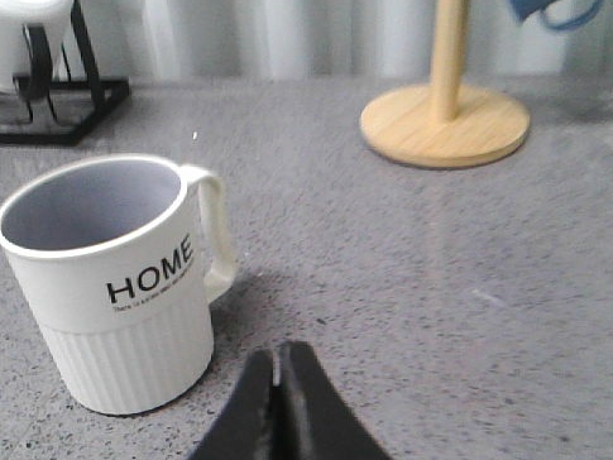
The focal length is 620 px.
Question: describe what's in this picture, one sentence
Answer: A gripper's dark tip points over a speckled gray surface with a white mug on the left, a round wooden base with an upright post at the back, and a black rack in the far corner.

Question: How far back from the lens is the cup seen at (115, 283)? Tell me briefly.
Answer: Maybe 0.244 m.

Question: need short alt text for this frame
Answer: Wrist camera view of a white mug on a speckled gray countertop with a wooden stand behind it.

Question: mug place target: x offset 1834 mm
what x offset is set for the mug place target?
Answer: 1834 mm

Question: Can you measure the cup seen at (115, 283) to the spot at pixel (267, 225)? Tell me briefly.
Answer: approx 0.180 m

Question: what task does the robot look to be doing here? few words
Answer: probably reaching toward a mug

